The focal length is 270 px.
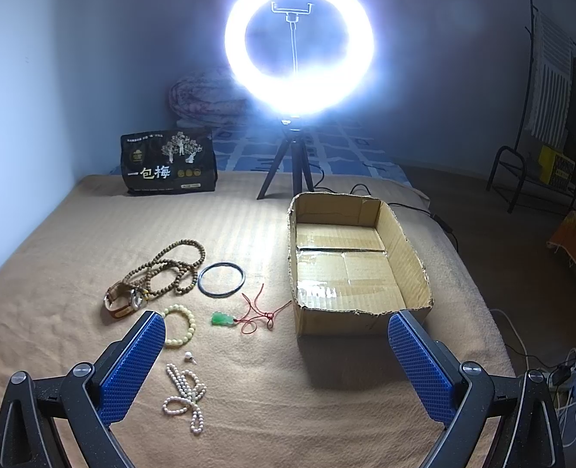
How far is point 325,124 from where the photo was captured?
4.149ft

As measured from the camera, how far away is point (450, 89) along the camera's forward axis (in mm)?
1368

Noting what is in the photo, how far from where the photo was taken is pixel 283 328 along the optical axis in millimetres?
317

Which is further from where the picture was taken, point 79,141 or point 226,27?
point 79,141

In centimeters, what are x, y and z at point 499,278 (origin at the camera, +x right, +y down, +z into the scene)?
(89.1, 18.3, 84.1)

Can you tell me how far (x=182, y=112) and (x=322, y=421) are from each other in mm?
1312

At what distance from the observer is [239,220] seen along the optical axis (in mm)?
508

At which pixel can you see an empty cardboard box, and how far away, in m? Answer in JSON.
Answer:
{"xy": [351, 264], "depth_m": 0.411}

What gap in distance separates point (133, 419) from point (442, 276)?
0.486 metres

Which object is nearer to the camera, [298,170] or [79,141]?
[298,170]

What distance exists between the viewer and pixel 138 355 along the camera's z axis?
77mm

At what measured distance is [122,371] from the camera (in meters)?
0.065

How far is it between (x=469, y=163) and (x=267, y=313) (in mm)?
2034

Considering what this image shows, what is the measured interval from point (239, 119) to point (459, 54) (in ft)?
5.076

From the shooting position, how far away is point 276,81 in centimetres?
42.4

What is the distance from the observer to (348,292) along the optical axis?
1.178ft

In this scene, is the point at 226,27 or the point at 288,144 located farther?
the point at 288,144

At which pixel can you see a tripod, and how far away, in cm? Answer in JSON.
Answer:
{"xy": [297, 164], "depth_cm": 49.9}

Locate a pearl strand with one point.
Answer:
(185, 393)

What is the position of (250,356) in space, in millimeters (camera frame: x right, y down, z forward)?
(-42, 141, 282)

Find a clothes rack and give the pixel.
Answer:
(559, 121)
